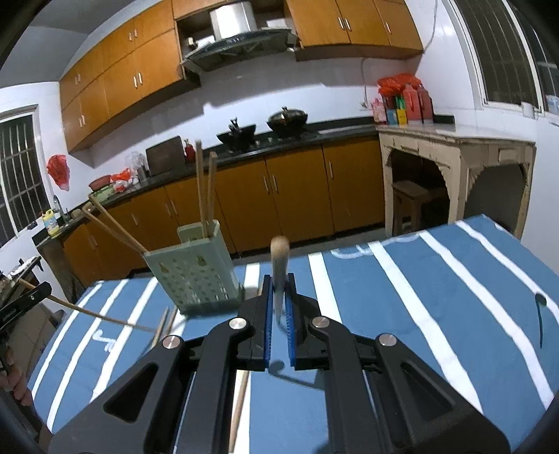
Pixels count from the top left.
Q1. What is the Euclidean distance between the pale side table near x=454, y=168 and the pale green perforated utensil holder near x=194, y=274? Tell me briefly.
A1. Roughly 880 mm.

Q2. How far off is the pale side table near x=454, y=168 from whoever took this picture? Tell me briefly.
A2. Maybe 582 mm.

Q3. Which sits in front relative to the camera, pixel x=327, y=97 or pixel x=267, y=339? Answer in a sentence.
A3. Pixel x=267, y=339 is closer.

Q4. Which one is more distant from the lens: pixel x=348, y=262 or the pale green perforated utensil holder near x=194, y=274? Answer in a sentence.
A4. Pixel x=348, y=262 is deeper.

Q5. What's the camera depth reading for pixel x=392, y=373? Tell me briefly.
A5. 49 mm or so.

